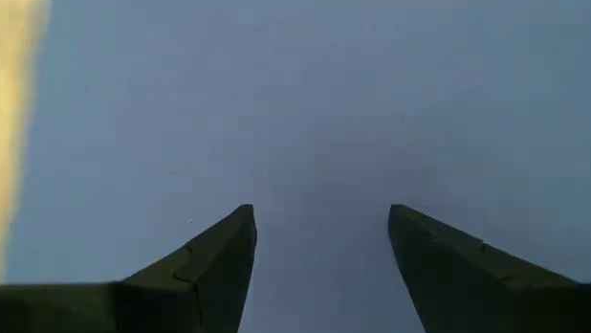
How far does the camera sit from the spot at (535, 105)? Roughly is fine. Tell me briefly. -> Looks like 11 cm.
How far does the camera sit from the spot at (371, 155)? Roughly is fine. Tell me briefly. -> Looks like 12 cm.
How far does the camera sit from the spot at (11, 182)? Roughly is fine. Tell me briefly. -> Looks like 16 cm.
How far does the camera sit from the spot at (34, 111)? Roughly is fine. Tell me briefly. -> Looks like 16 cm.
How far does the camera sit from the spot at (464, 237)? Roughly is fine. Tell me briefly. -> Looks like 8 cm.
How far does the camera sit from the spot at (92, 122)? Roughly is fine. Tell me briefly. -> Looks like 15 cm.
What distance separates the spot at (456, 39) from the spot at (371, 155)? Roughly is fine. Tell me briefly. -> Just about 5 cm.
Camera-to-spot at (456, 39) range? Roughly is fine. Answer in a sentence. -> The depth is 11 cm.
